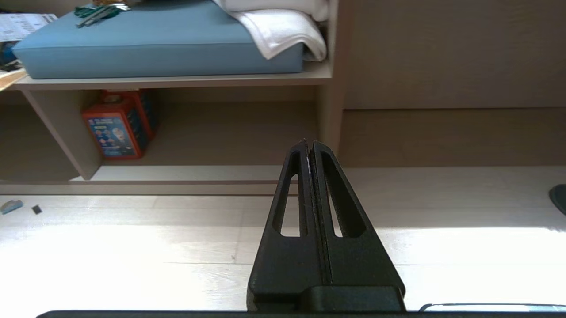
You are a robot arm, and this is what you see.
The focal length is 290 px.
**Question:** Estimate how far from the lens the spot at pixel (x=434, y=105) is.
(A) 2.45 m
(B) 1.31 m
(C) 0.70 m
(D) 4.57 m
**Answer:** B

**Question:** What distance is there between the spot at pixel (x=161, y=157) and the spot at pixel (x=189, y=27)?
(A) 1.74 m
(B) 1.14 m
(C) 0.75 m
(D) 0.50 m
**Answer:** D

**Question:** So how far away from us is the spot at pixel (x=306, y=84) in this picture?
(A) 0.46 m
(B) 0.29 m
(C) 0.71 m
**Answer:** C

